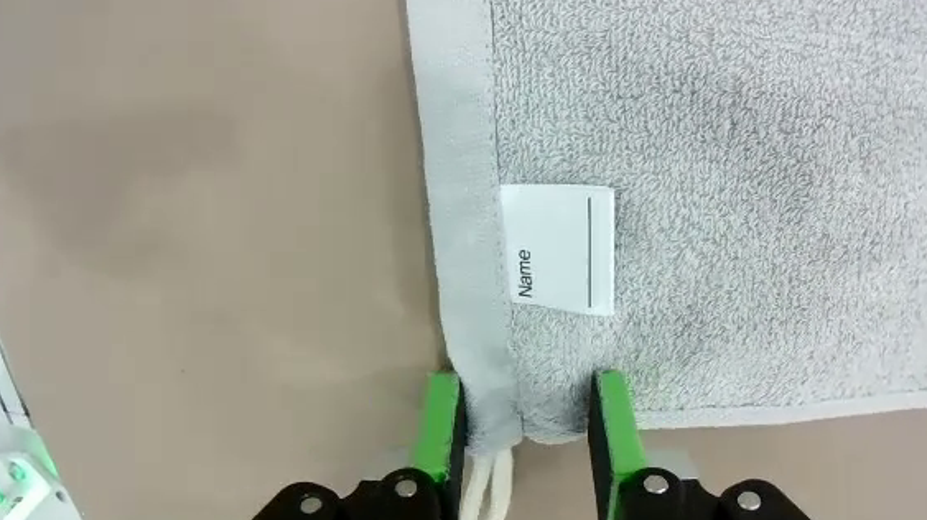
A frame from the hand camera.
The white name label: how wide (cm)? Tell me briefly. Answer: Around 2.6 cm, I'd say.
Need depth of the white name label from the camera. In cm, please. Tell me briefly. Answer: The depth is 14.5 cm.
Range to the towel (cm)? Tell me briefly. Answer: The camera is 16.1 cm from the towel.
